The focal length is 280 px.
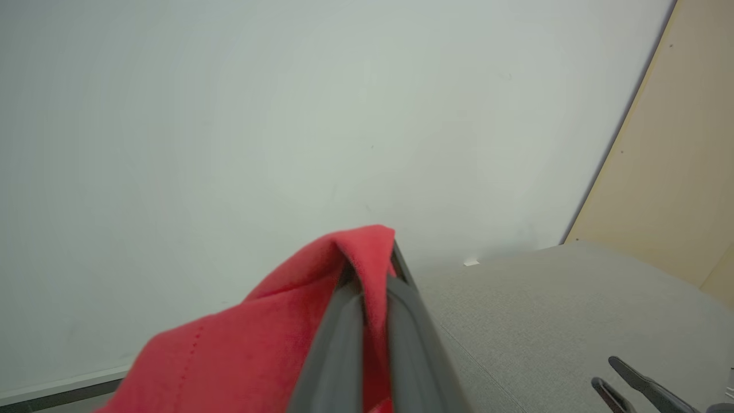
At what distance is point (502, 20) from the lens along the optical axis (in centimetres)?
75.2

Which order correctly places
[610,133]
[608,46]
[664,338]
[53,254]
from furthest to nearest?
[610,133], [608,46], [664,338], [53,254]

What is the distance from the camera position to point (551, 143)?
1115 millimetres

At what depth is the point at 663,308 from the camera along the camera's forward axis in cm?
64.6

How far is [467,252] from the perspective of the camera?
3.736 feet

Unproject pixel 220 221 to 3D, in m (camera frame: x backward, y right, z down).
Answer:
(-0.591, -0.310, 0.004)

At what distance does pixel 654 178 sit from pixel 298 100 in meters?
1.375

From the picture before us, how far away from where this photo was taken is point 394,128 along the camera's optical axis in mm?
717

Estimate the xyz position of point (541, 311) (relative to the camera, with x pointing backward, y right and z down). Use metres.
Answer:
(-0.595, 0.377, 0.199)

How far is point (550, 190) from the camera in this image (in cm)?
128.2

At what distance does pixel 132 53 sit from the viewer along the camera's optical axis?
418 millimetres

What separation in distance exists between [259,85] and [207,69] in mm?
89

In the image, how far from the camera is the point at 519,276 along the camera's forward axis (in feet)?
2.353

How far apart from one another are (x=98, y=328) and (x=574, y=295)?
105.8 cm

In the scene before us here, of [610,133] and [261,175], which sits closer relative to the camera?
[261,175]

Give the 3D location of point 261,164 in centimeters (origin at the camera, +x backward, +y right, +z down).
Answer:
(-58.9, -22.2, -11.4)

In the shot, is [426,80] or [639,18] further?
[639,18]

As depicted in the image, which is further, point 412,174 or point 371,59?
point 412,174

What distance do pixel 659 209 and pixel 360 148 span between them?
4.064 ft

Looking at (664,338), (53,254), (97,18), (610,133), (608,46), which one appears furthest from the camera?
(610,133)

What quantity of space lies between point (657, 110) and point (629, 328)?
3.226 ft

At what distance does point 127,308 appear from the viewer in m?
0.563

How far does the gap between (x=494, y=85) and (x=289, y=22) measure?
61.5 cm
